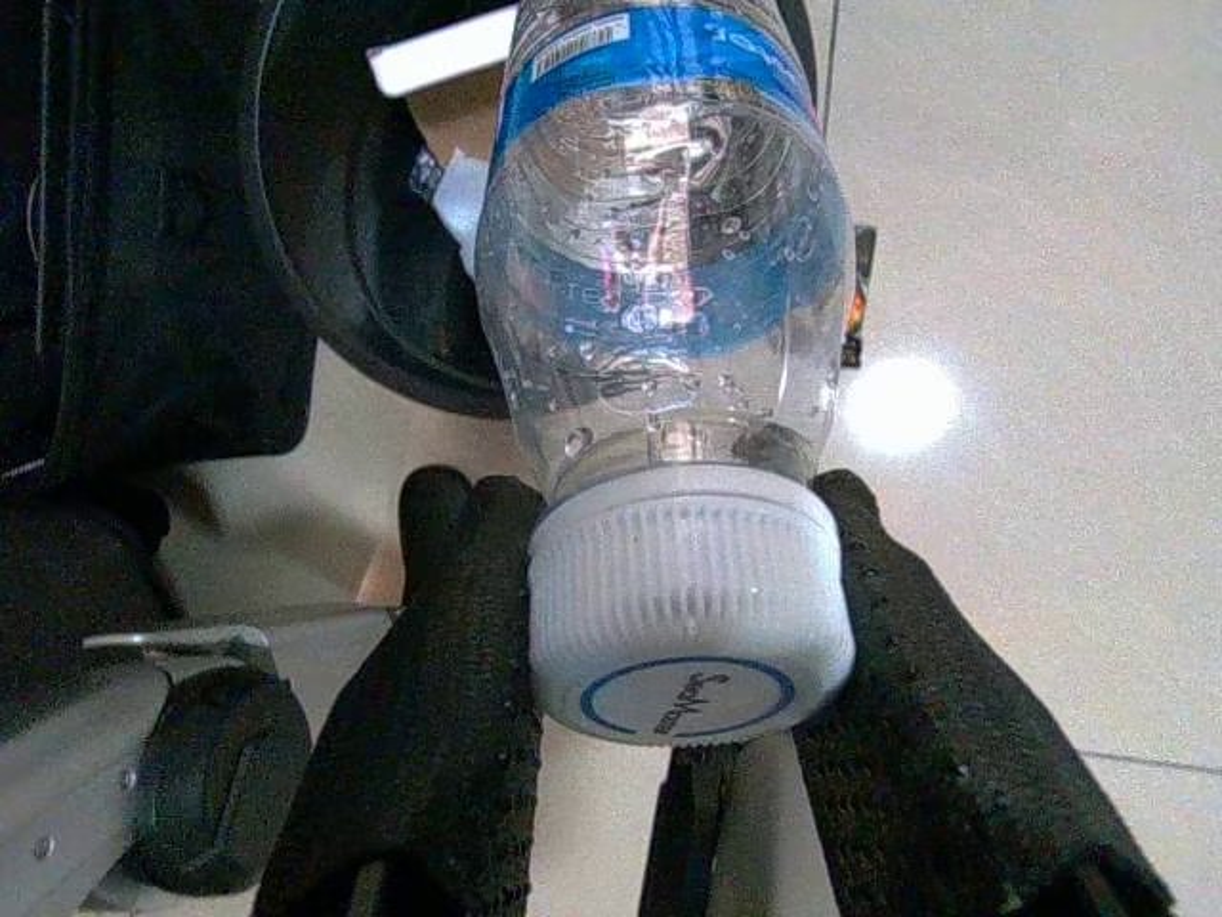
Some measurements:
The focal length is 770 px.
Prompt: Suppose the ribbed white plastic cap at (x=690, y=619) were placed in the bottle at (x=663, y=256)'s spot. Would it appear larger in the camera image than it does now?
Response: no

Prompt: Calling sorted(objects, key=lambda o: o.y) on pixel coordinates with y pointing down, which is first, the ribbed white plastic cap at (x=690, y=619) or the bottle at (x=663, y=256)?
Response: the bottle

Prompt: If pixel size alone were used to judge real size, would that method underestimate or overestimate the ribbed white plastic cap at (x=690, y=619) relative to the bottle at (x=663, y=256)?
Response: overestimate

